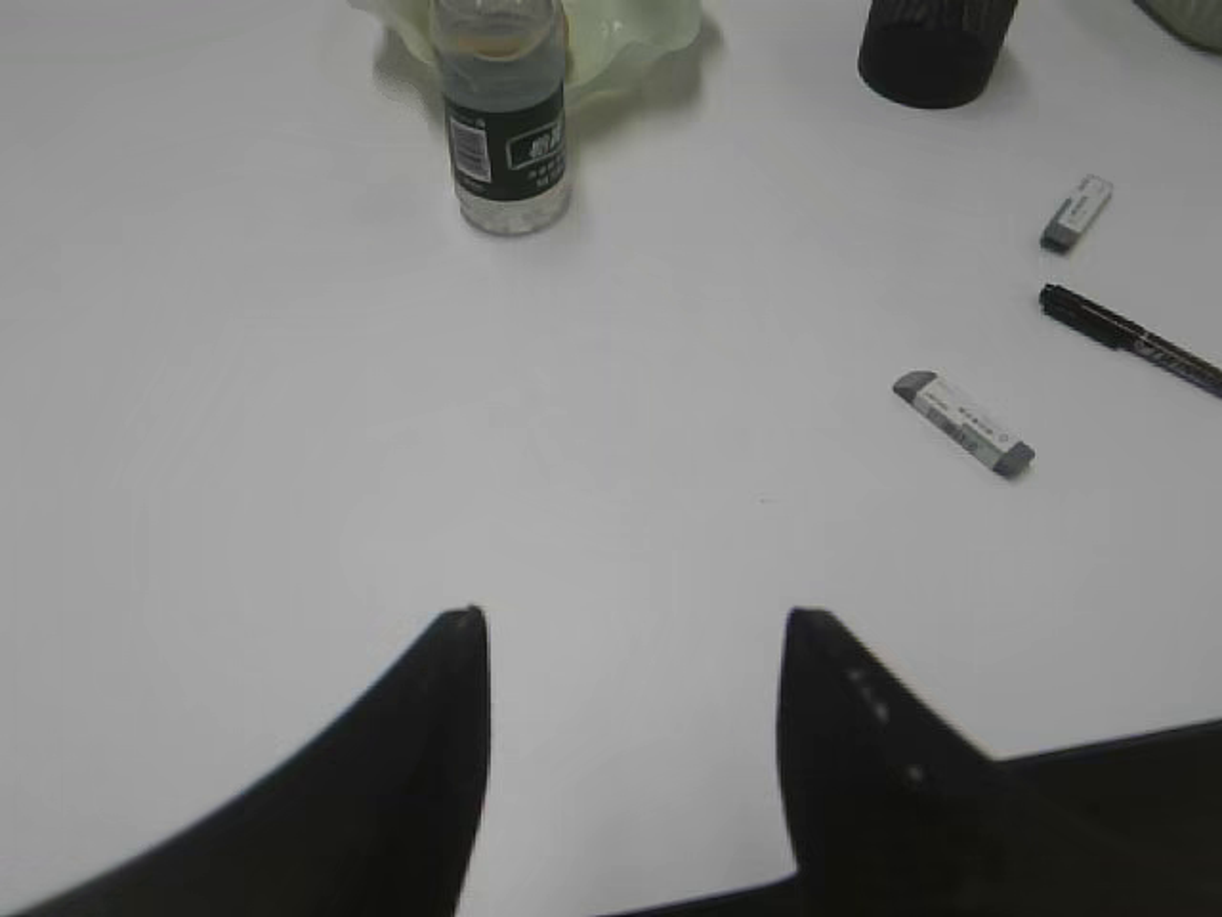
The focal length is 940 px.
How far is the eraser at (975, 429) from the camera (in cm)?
39.9
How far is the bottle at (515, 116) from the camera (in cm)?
43.4
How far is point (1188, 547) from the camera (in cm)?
38.5
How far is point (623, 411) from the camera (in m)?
0.42
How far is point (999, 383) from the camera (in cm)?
43.3
